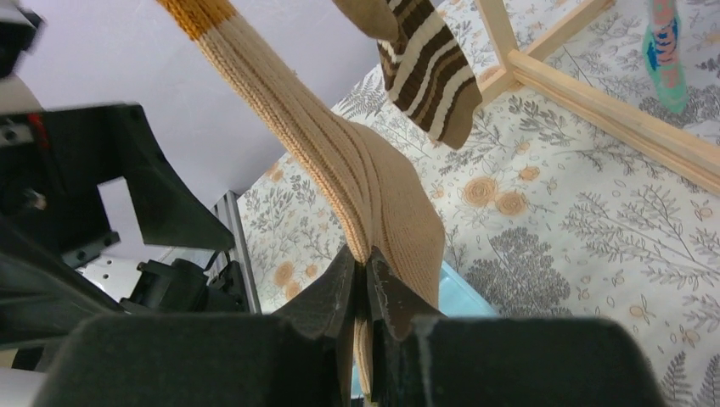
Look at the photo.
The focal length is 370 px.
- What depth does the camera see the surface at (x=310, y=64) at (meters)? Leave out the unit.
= 0.689
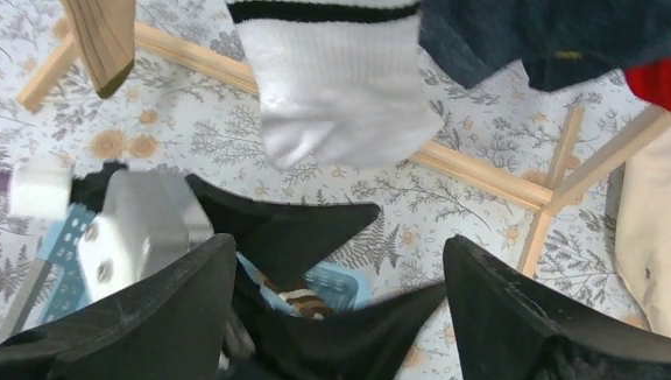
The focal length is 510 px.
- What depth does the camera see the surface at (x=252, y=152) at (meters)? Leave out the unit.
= 0.583
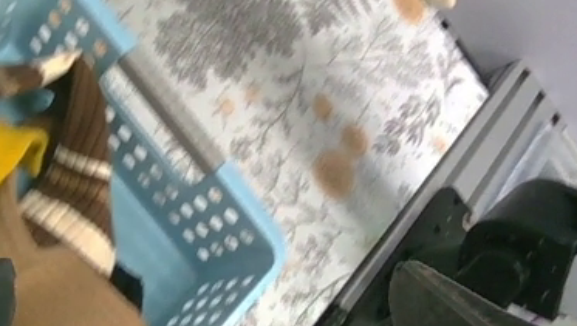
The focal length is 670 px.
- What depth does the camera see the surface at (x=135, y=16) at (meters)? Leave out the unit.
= 0.462
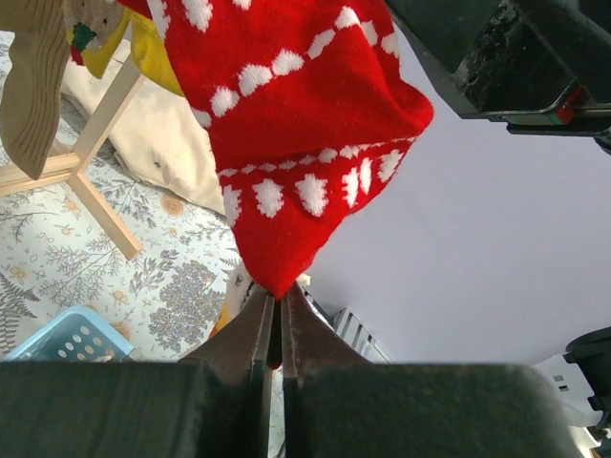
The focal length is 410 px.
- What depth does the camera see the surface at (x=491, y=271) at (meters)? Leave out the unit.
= 0.714
